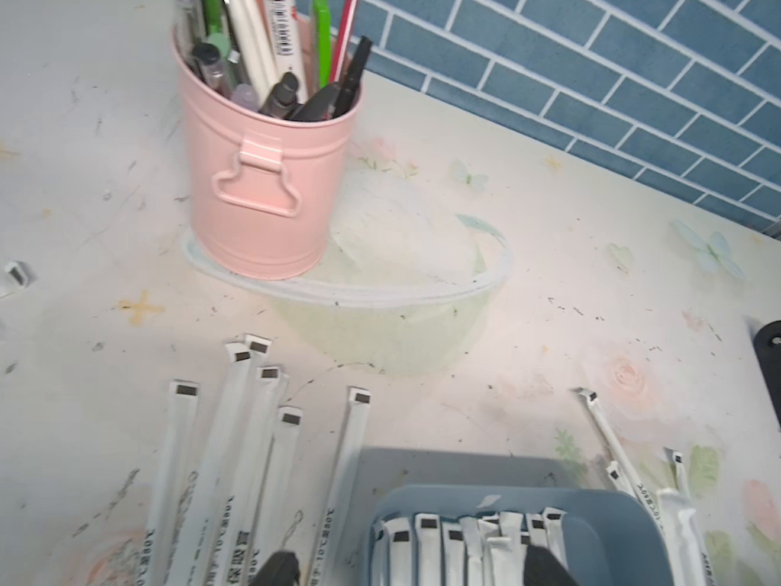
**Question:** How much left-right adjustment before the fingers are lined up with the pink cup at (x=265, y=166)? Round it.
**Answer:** Left 0.07 m

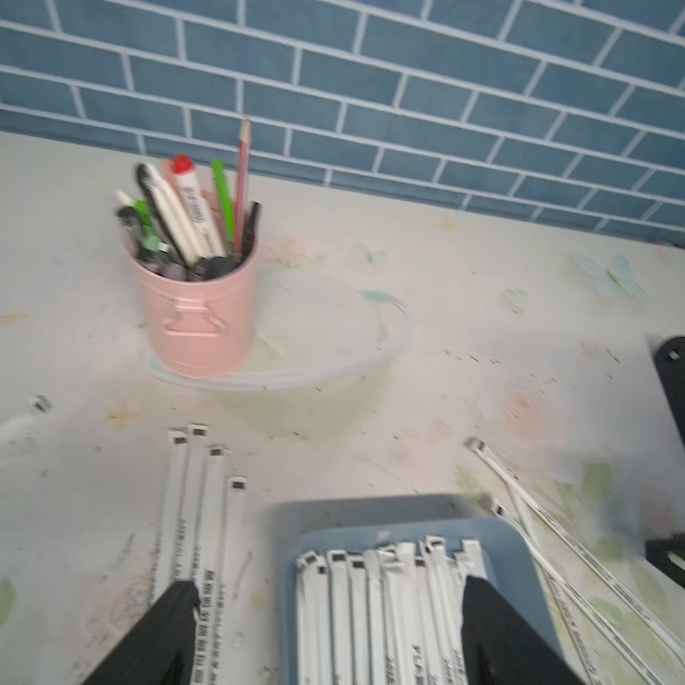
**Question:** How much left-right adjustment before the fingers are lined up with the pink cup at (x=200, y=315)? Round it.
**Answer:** Left 0.09 m

